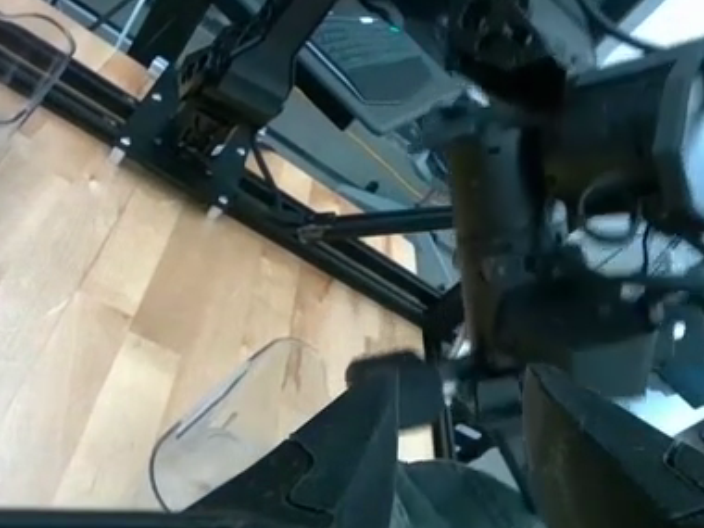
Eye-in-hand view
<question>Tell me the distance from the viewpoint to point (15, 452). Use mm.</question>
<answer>I'd estimate 385 mm.</answer>
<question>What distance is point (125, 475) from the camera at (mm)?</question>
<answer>Close to 418 mm.</answer>
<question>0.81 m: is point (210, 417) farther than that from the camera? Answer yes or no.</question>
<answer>No.</answer>
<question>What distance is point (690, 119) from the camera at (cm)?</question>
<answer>23.3 cm or so.</answer>
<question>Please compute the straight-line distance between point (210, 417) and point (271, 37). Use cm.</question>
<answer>Looks like 33.8 cm.</answer>
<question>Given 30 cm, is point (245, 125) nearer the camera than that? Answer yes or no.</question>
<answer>No.</answer>
